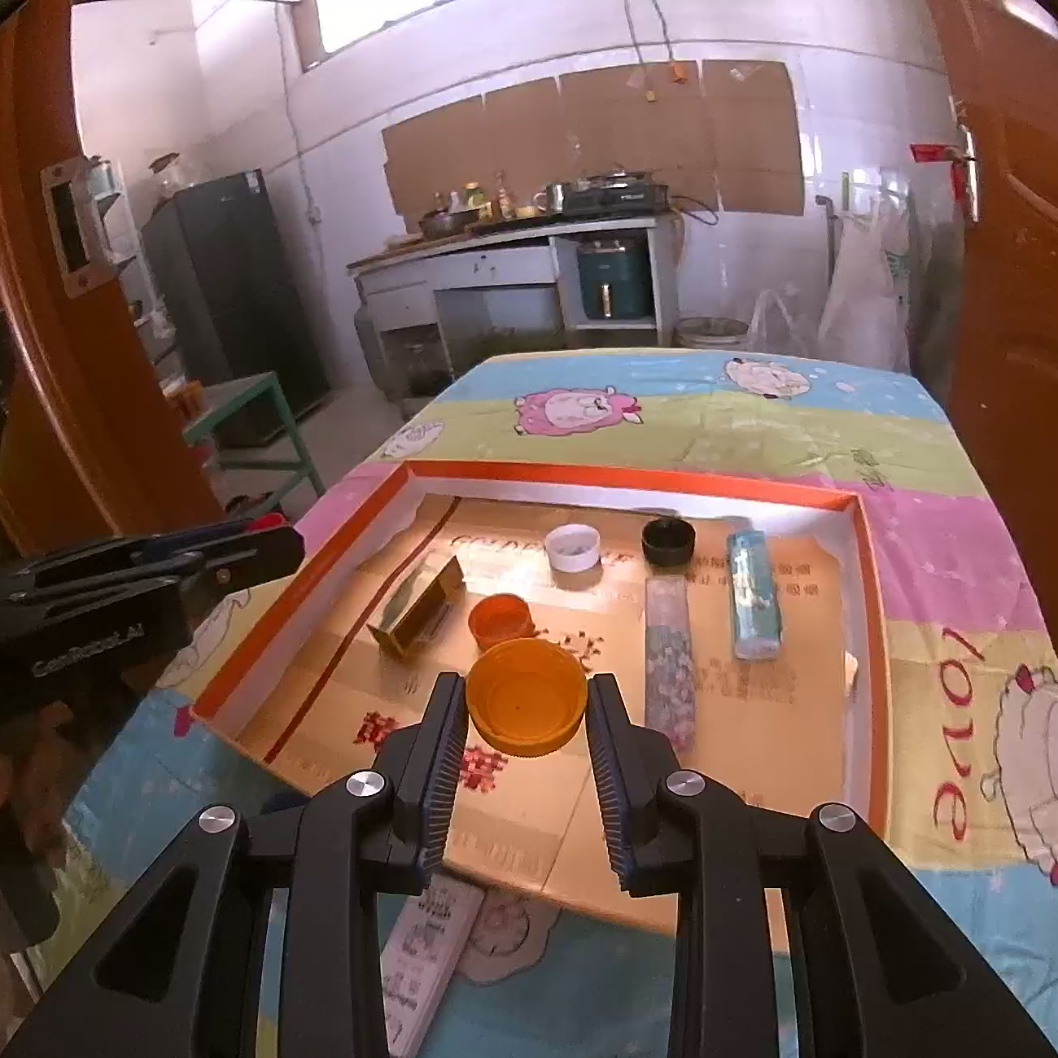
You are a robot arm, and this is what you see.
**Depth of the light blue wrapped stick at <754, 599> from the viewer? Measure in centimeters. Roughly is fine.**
22 centimeters

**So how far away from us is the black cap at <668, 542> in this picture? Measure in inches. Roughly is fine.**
11 inches

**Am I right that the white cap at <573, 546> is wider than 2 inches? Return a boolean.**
False

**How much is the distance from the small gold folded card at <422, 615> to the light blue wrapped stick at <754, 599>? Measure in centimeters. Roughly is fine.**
17 centimeters

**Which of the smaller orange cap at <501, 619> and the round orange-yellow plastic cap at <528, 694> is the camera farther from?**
The smaller orange cap

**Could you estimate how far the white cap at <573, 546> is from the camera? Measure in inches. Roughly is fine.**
11 inches

